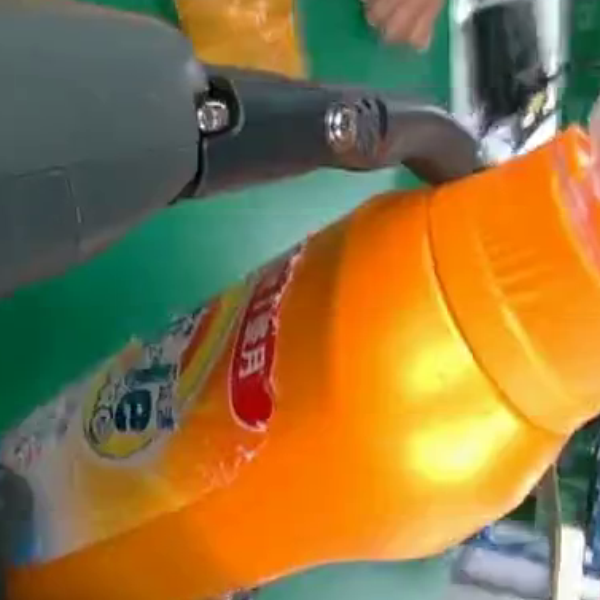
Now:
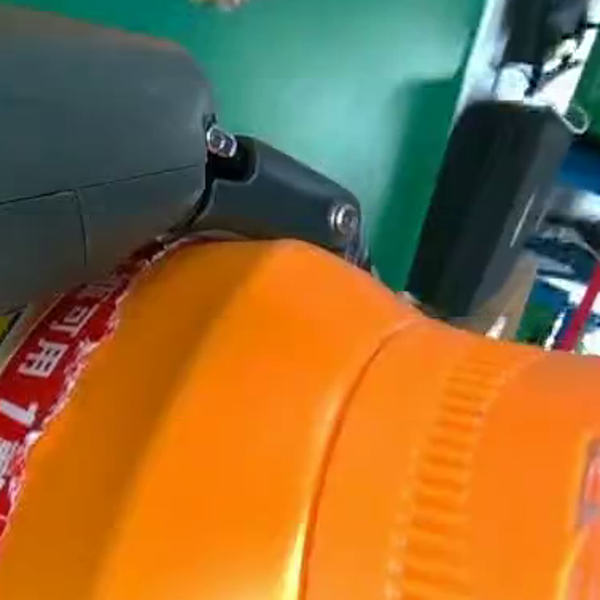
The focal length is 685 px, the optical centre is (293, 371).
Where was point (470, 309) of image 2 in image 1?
hidden
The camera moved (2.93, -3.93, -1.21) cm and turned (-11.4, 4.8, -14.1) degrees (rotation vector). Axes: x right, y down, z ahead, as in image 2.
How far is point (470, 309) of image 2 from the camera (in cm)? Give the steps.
Match in image 1: hidden, so can't triangulate
Depth ≈ 84.0 cm
